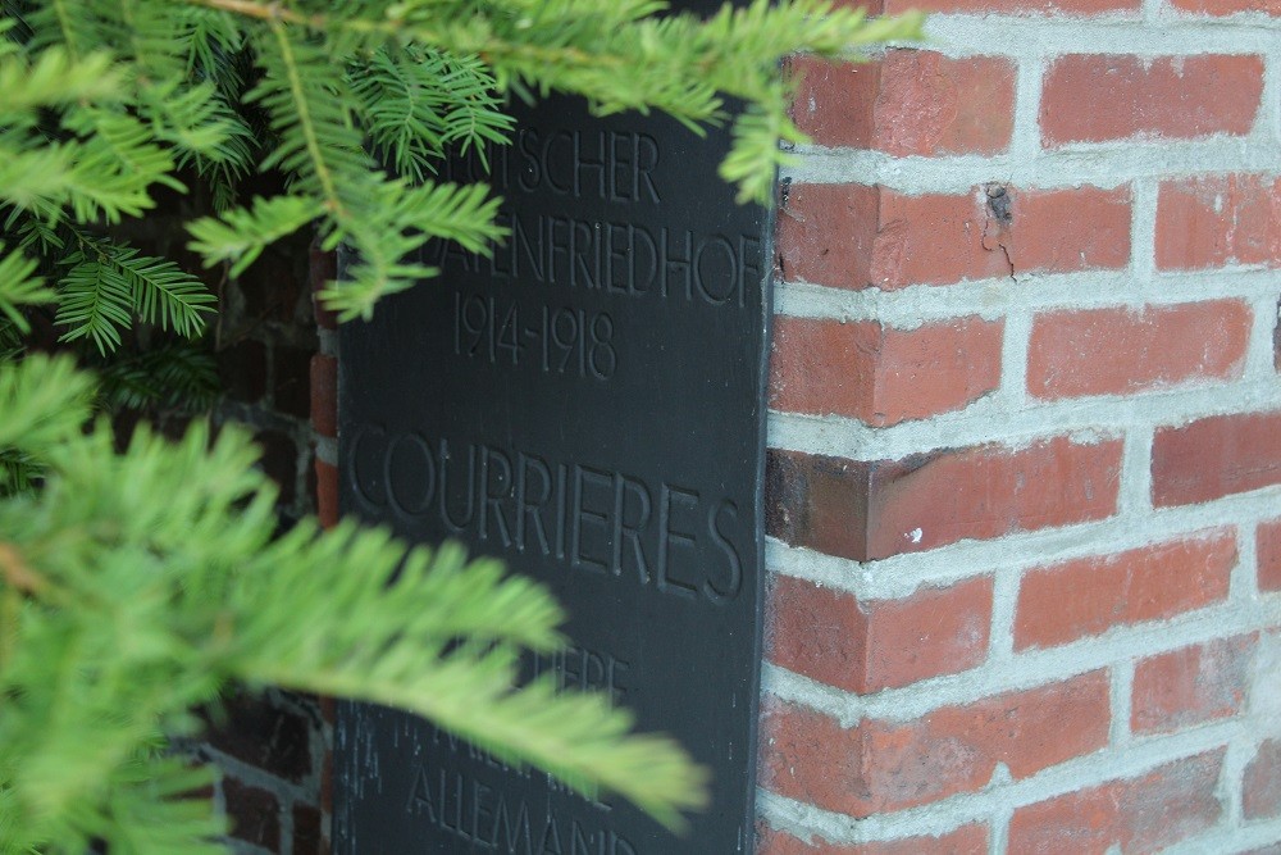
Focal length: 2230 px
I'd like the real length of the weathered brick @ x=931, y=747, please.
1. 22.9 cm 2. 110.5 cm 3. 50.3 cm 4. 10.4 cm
1
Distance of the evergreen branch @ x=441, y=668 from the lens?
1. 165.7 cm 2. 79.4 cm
2
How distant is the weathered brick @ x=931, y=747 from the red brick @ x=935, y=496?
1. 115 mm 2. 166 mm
2
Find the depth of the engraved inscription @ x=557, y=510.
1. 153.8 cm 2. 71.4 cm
1
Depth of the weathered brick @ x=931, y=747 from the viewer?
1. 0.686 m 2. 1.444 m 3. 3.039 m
2
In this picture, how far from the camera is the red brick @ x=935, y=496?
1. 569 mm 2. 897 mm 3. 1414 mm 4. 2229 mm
3
